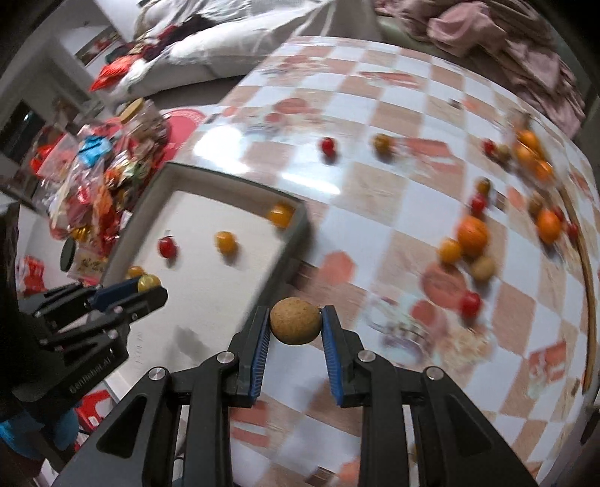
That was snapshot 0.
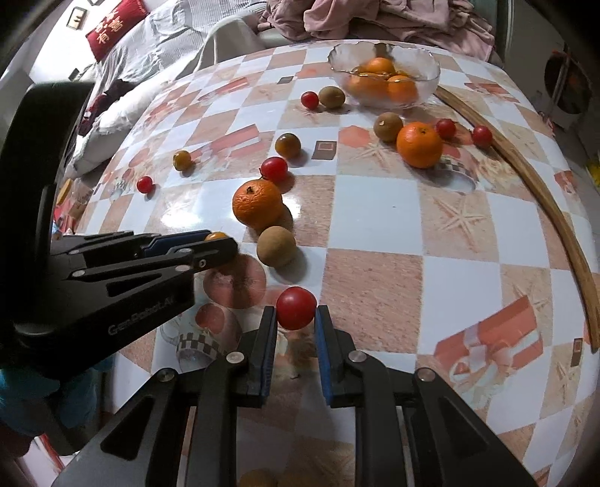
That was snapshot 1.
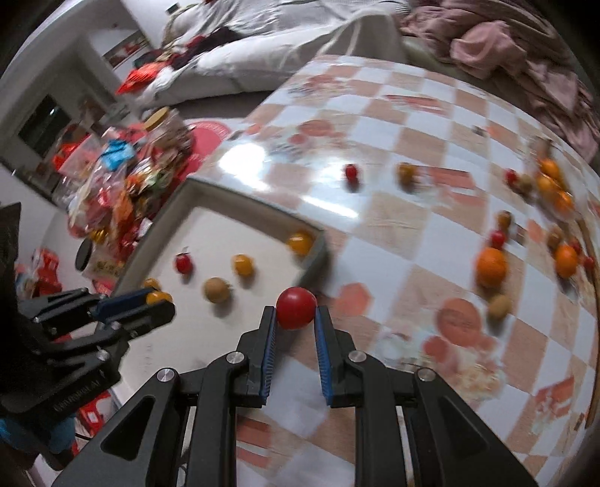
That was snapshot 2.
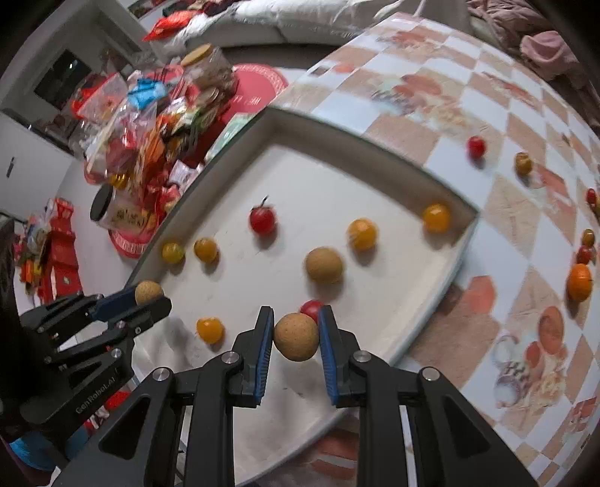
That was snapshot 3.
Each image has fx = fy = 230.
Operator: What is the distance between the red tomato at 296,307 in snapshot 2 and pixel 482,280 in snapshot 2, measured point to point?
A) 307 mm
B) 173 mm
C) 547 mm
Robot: B
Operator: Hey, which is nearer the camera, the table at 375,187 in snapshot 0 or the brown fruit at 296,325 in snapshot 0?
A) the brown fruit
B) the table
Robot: A
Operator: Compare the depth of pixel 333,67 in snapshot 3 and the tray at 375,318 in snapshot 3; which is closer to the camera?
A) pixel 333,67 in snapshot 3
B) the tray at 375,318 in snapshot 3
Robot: B
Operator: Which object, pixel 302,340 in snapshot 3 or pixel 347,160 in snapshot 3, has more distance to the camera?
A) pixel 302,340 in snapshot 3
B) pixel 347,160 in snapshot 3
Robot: B
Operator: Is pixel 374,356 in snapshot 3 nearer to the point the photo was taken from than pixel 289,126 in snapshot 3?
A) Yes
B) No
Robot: A
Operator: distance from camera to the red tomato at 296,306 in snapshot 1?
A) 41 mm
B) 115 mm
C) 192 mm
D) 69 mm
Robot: B
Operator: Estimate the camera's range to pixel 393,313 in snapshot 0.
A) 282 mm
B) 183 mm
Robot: B
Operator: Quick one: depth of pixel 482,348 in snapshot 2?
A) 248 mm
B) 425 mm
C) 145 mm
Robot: C
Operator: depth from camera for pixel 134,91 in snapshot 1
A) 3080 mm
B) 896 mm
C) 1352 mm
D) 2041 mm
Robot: B
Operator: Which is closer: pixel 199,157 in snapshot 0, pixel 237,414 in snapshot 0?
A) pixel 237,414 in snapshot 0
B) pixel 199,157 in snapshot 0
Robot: A
